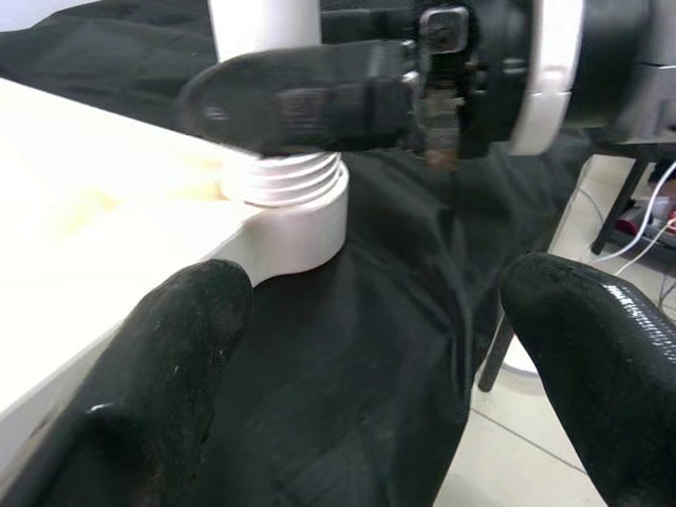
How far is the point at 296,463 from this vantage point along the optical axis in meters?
0.12

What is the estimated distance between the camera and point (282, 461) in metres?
0.12

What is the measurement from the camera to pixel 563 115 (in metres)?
0.12

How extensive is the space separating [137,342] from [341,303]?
115 millimetres

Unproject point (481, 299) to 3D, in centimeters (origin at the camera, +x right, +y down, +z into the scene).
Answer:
(5.9, 1.9, 18.0)

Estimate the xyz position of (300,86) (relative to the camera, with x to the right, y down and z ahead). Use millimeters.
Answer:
(-11, -42, 106)

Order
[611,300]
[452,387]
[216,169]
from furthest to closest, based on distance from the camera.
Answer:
[216,169]
[452,387]
[611,300]

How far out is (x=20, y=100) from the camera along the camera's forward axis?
24.3 cm

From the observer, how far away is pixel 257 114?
0.11m

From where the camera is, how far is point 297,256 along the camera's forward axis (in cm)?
17.9

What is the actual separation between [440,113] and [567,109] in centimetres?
3.9

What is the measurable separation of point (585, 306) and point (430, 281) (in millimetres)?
112

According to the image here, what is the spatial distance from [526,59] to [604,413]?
8.9 centimetres

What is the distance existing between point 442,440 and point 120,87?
1.061 feet

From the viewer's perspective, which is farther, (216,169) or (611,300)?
(216,169)

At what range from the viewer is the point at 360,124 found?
113 millimetres

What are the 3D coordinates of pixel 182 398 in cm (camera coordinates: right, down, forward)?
(-2.4, 2.1, 6.3)

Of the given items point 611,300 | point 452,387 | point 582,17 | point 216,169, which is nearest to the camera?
point 611,300

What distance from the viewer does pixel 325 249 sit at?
18.5 cm

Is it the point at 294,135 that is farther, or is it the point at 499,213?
the point at 499,213

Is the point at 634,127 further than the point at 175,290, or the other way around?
the point at 634,127

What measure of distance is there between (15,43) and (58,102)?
0.21 metres

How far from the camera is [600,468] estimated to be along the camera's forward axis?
6.7 centimetres
